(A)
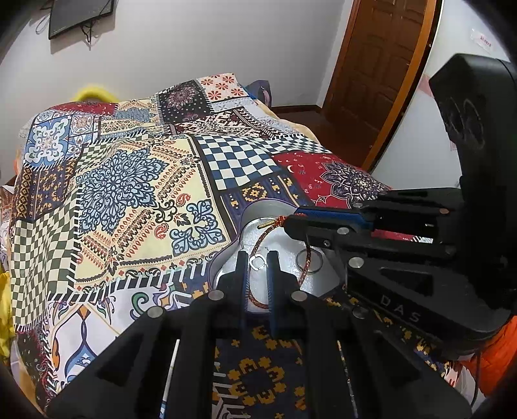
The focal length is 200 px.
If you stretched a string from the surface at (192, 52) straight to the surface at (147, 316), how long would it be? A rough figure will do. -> About 54 inches.
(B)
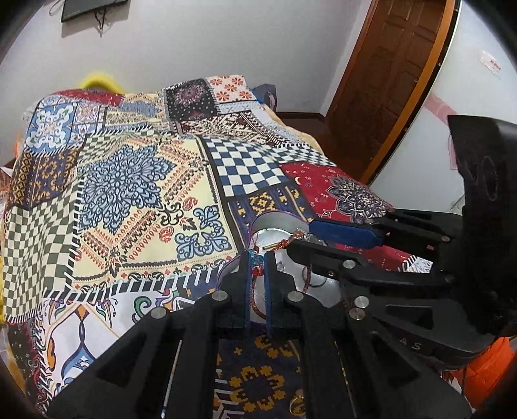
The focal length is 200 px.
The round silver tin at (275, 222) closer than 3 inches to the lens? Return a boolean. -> False
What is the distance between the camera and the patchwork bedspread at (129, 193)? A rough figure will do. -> About 7 inches.
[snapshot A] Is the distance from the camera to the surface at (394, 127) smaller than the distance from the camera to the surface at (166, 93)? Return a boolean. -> False
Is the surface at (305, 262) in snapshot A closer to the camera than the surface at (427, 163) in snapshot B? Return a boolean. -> True
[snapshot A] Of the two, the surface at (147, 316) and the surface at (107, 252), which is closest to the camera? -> The surface at (147, 316).
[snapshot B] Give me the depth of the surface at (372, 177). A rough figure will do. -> About 43 inches.
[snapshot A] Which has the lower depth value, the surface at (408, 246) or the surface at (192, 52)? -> The surface at (408, 246).
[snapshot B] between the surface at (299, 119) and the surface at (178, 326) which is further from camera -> The surface at (299, 119).
